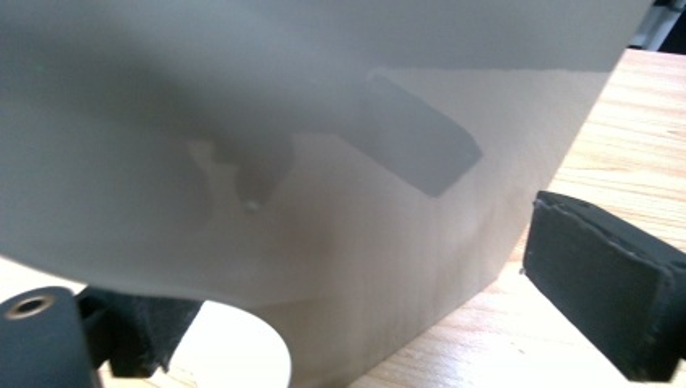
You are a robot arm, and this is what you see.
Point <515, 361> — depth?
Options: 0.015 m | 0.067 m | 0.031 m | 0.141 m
0.141 m
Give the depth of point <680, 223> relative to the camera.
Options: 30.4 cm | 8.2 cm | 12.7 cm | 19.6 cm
19.6 cm
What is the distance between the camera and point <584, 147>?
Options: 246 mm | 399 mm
246 mm
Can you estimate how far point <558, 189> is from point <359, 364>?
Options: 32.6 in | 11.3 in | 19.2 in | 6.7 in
6.7 in
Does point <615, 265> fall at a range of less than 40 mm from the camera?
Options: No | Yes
No
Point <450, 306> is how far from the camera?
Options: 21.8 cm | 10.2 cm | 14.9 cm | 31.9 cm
14.9 cm
